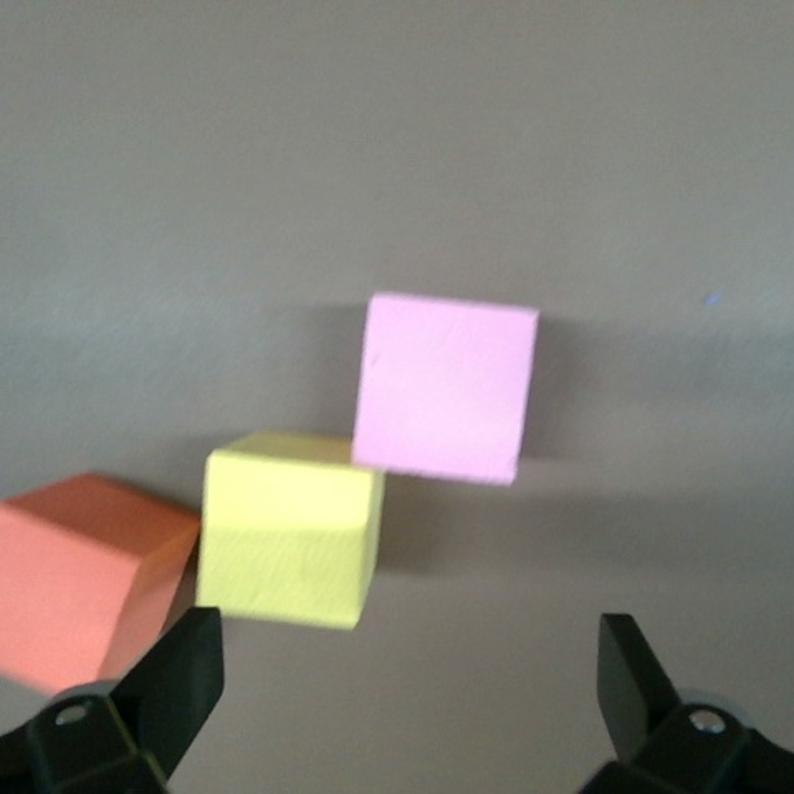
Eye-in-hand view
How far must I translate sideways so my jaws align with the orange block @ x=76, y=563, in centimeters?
left 13.0
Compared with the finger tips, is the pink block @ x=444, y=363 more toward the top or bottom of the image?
top
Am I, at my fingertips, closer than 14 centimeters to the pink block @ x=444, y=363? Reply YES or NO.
YES
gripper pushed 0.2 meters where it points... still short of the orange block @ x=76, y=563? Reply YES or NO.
NO
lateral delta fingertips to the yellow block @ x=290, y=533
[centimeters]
left 4.9
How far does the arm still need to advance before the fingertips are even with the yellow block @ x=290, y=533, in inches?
2.8
